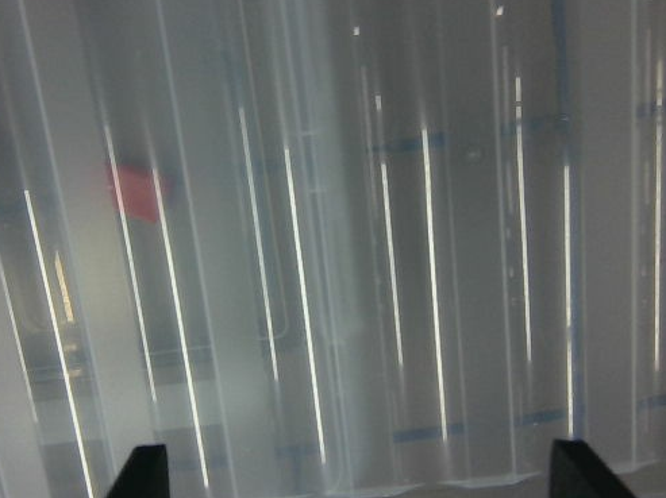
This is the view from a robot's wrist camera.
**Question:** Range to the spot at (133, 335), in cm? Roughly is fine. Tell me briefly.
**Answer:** Along the camera's viewing axis, the spot at (133, 335) is 32 cm out.

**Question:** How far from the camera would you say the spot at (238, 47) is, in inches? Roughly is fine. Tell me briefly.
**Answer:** The z-distance from the camera to the spot at (238, 47) is 11 in.

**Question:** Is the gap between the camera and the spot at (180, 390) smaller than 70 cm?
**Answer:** Yes.

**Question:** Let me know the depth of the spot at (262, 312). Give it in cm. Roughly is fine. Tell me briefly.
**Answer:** The spot at (262, 312) has a depth from the camera of 32 cm.

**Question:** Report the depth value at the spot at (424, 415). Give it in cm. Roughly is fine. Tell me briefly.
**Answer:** The distance from the camera to the spot at (424, 415) is 33 cm.

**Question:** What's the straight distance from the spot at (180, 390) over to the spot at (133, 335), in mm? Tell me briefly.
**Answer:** Taking depth into account, the spot at (180, 390) and the spot at (133, 335) are 38 mm apart.

